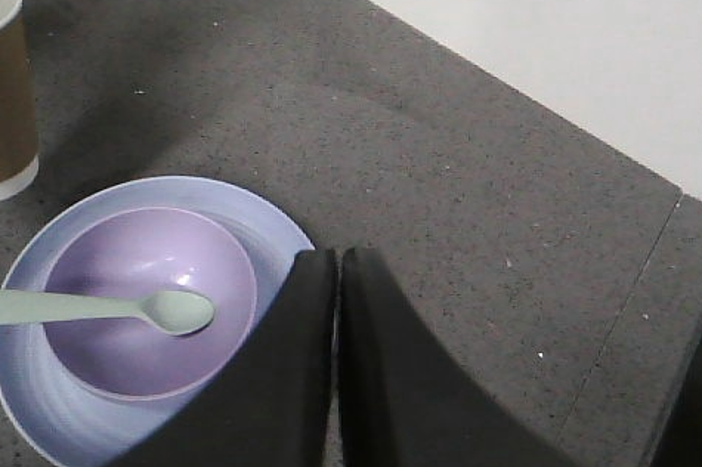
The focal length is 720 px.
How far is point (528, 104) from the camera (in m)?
0.711
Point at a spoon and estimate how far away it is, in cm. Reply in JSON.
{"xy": [176, 312], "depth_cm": 49.8}
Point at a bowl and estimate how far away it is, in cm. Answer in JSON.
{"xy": [138, 253], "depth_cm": 50.6}
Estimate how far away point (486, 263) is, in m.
0.578
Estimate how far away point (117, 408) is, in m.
0.455
